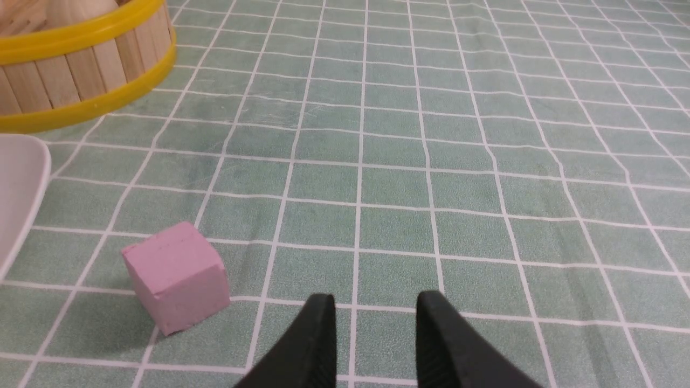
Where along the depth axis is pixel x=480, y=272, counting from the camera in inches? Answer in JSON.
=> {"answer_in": 11.1}
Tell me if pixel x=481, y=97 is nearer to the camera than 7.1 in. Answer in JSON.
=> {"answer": false}
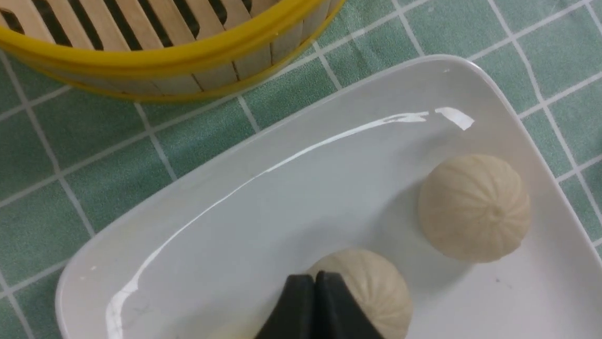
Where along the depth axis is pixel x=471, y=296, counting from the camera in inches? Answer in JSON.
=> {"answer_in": 9.3}
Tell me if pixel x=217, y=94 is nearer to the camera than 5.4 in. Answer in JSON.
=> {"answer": false}
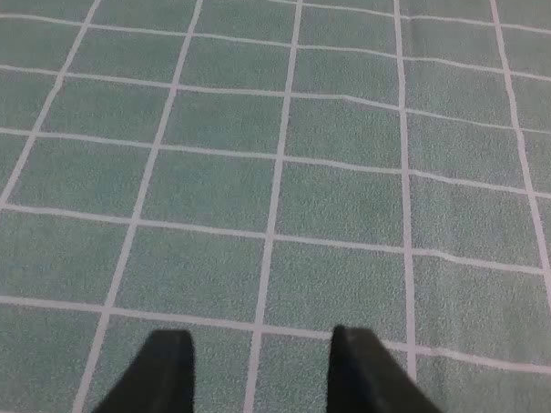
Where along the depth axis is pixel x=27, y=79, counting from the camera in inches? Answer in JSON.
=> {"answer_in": 13.0}
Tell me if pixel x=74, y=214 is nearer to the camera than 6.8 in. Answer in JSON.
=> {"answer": false}
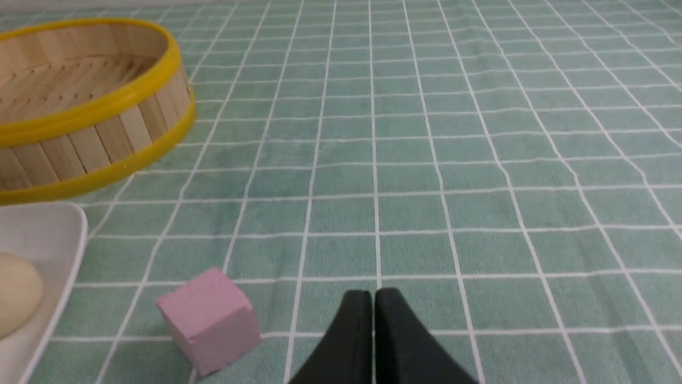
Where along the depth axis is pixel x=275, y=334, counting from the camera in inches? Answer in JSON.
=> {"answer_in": 10.5}
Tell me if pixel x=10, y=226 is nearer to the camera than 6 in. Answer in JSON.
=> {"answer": false}
